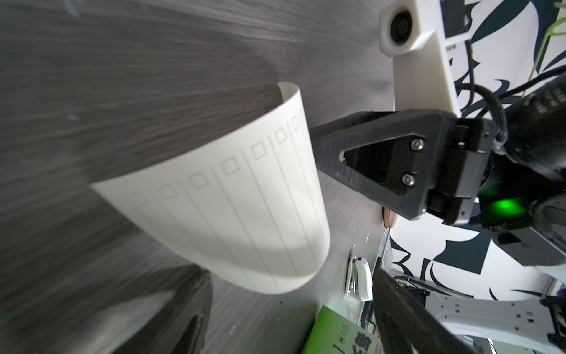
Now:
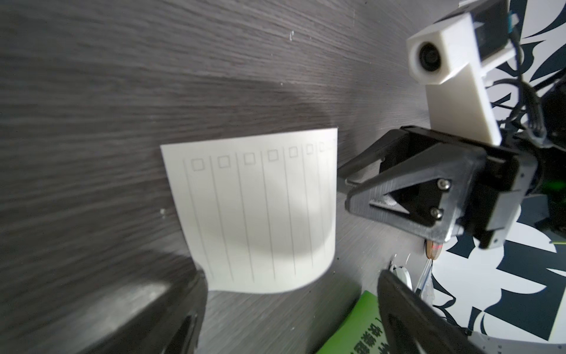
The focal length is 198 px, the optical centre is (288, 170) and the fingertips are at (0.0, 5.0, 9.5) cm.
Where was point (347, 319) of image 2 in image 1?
[308, 343]
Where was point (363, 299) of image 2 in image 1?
[321, 317]
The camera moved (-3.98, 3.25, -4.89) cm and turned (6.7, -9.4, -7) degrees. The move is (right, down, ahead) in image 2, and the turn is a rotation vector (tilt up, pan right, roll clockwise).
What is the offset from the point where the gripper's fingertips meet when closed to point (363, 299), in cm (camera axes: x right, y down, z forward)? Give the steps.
Same point in image 1: (321, 317)
Lens distortion: small
Corrected for the turn = (321, 317) rotated by (-6.7, 9.4, 7) degrees = (338, 369)
Parallax in y = 369 − 299 = 70 px
Pixels from centre = 369 − 170 = 199 px
Depth = (focal length × move down − pixels from centre × move ahead) ÷ parallax = (198 × 3.25 − 199 × (-4.89)) ÷ 70 = (643.5 − (-973.11)) ÷ 70 = 1616.61 ÷ 70 = 23.1 cm
Right of the camera ≈ 8.8 cm
Down from the camera ≈ 14.2 cm
Offset = (right, down, depth) − fingertips = (8.8, 14.2, 23.1) − (0.0, 5.0, 9.5) = (8.8, 9.2, 13.6) cm
If I closed now, would that point be between the fingertips? no
